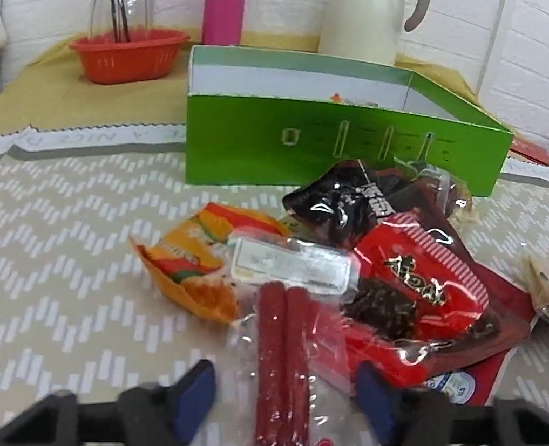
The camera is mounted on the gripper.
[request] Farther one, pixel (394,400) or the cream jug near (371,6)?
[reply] the cream jug near (371,6)
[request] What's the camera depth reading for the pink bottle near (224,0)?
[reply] 53.7 cm
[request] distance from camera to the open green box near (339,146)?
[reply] 28.8 cm
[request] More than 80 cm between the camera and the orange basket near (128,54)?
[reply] no
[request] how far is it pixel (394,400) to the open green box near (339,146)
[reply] 22.0 cm
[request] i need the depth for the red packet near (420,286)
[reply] 17.2 cm
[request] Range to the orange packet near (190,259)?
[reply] 18.9 cm
